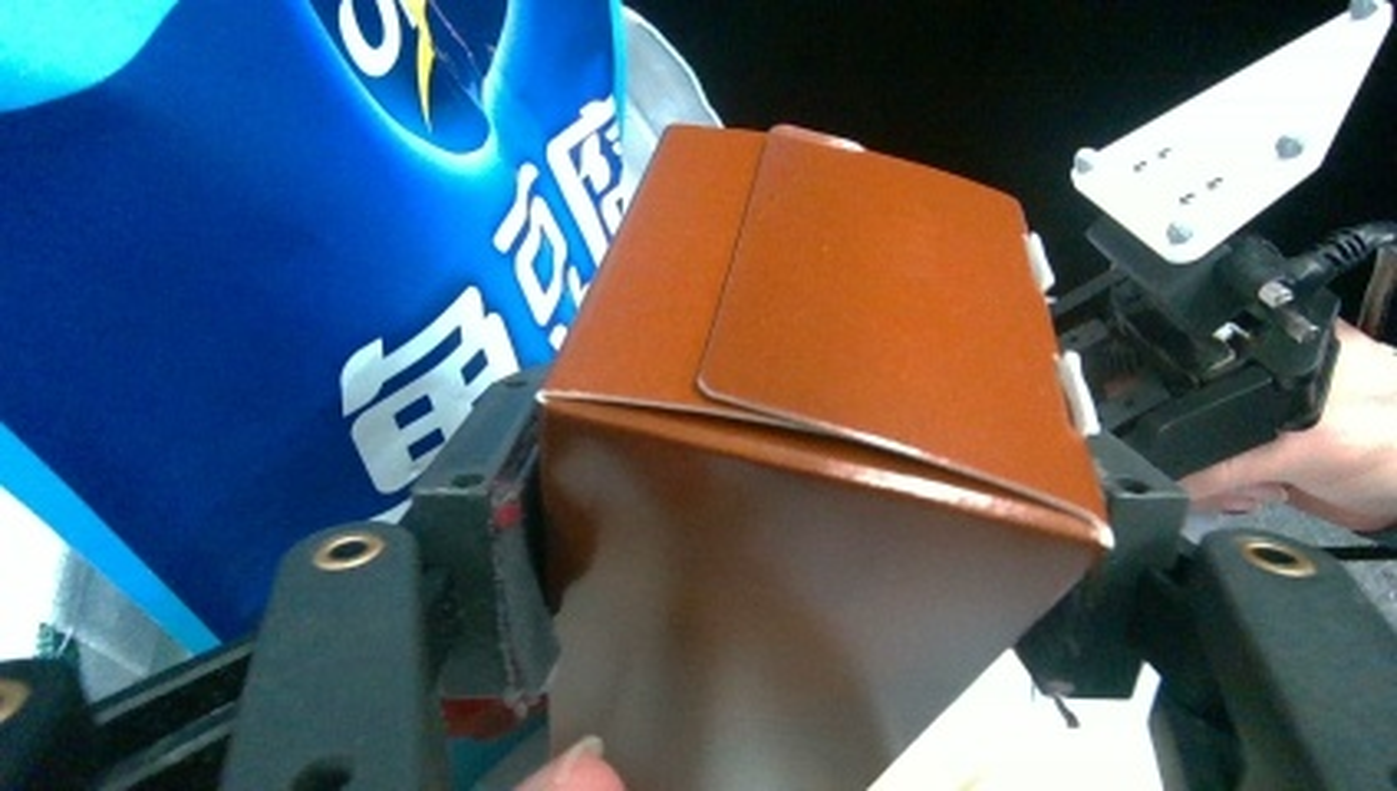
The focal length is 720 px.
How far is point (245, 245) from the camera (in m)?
0.081
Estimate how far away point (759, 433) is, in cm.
6.9
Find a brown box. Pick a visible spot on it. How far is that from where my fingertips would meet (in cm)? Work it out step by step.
Where the fingertips would meet: pixel (762, 408), depth ~ 11.2 cm
Brown box: pixel (822, 446), depth ~ 6.9 cm
Forward = object depth - fingertip depth = 6.9 - 11.2 = -4.3 cm
Right of the fingertips ~ 0.2 cm
Down from the fingertips ~ 0.3 cm
Straight-line distance = sqrt(forward**2 + right**2 + down**2) = sqrt((-4.3)**2 + 0.2**2 + 0.3**2) = 4.3 cm
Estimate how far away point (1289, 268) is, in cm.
18.9
